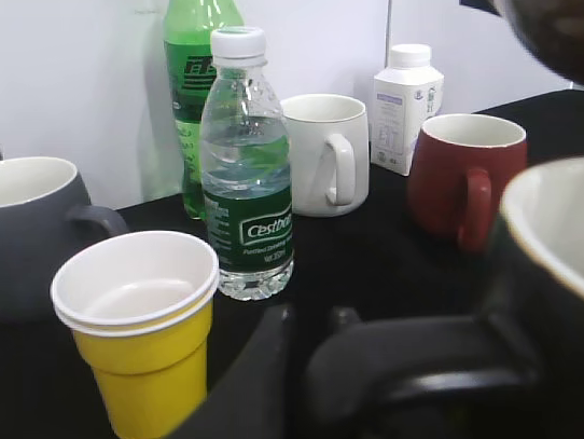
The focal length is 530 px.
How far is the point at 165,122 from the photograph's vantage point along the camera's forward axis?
0.47 metres

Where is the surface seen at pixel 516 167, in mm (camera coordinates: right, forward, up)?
(169, 397, 39)

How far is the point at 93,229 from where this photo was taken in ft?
1.10

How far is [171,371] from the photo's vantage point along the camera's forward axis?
241 millimetres

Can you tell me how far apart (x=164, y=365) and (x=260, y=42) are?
181 mm

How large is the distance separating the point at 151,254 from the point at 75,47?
0.737 ft

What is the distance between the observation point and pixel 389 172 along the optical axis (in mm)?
551

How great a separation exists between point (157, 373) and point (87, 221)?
5.25 inches

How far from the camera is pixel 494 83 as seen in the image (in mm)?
719

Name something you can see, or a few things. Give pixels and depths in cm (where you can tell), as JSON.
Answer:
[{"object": "green bottle", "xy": [199, 70], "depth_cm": 38.8}, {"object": "white mug", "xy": [324, 150], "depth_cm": 43.5}, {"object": "yellow paper cup", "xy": [142, 329], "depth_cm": 22.3}, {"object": "small white bottle", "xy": [407, 108], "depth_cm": 53.1}, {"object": "grey mug", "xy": [12, 233], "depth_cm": 31.3}, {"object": "water bottle", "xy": [245, 177]}]

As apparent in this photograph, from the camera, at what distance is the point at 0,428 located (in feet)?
0.88

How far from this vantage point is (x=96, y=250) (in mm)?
262

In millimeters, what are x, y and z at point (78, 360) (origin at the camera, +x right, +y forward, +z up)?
(-122, 309, -80)

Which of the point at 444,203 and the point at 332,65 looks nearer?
the point at 444,203

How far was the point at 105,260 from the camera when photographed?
0.26m

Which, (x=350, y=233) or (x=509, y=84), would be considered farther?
(x=509, y=84)

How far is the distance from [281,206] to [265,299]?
2.60 inches
